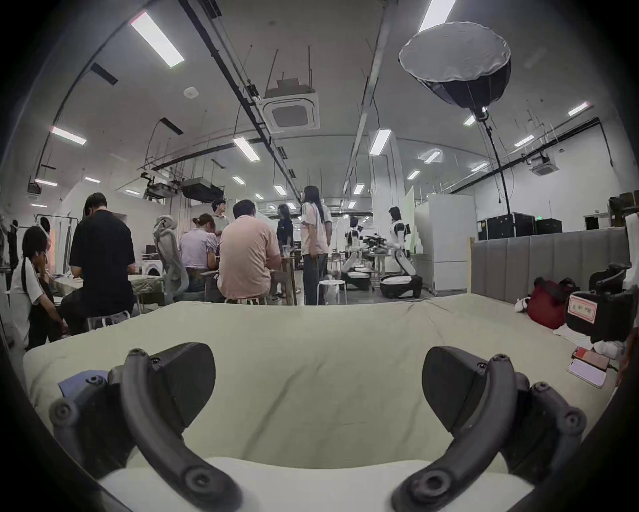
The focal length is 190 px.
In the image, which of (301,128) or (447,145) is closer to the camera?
(301,128)

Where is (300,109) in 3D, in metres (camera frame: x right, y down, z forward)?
(-0.326, -2.491, 2.582)

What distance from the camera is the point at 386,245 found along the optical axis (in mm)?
2928

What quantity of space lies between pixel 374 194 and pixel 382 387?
6.139 m

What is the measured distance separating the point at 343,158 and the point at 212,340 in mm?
7455

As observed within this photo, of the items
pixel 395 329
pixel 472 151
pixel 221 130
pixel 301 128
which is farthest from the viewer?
pixel 472 151

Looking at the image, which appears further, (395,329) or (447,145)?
(447,145)

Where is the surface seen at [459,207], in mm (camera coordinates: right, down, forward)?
(2479, -866, 2712)

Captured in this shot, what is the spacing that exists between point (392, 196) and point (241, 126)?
521.3 cm

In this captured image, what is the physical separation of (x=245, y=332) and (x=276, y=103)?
328.9cm

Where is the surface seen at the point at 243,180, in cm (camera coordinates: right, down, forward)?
(-318.3, -315.0, 709.3)

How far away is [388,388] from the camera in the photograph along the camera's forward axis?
323mm

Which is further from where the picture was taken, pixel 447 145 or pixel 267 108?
pixel 447 145

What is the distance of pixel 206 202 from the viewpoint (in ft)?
20.886

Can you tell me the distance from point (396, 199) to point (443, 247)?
10.773 ft

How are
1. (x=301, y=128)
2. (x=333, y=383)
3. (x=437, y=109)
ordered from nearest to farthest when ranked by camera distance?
(x=333, y=383)
(x=301, y=128)
(x=437, y=109)

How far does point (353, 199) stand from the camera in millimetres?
7570

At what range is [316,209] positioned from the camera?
2041mm

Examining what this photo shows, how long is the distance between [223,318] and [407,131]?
7265mm

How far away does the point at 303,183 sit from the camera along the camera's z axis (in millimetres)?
8159

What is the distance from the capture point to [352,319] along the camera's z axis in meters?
0.795

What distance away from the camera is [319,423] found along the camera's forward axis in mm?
242

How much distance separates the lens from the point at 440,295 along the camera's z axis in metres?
2.676
